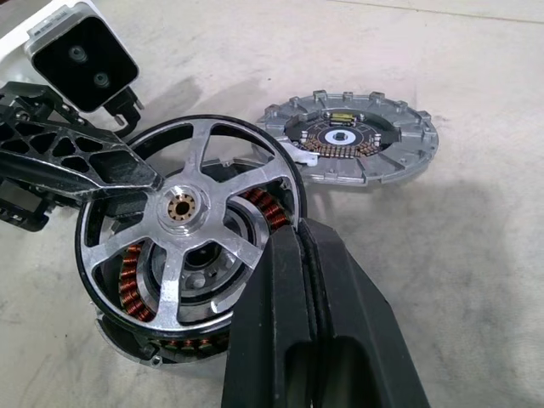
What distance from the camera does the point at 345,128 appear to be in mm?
177

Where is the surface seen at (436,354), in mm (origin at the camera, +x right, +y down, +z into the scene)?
(59, 52, 116)

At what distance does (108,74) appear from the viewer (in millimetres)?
183

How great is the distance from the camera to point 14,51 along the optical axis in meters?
0.160

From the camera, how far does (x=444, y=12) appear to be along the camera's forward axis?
0.228 metres

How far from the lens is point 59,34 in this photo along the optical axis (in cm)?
15.9

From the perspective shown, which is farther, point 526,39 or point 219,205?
point 526,39

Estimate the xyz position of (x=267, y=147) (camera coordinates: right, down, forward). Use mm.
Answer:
(0, -22, 129)

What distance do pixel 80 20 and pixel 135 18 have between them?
0.868ft

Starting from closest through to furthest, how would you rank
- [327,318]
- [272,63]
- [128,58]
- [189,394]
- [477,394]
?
[327,318], [477,394], [189,394], [128,58], [272,63]

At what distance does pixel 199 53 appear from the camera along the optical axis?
0.290 m

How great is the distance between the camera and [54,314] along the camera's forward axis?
173 millimetres

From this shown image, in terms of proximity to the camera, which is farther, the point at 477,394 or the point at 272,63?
the point at 272,63

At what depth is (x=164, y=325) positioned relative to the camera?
0.103 m

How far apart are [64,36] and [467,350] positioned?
217 mm

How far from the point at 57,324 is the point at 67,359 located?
2.2cm

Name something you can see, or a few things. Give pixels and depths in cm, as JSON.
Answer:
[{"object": "lid", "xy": [353, 147], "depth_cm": 16.4}, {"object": "spoked rotor", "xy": [189, 222], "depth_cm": 11.1}]

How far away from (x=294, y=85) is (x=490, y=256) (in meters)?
0.156
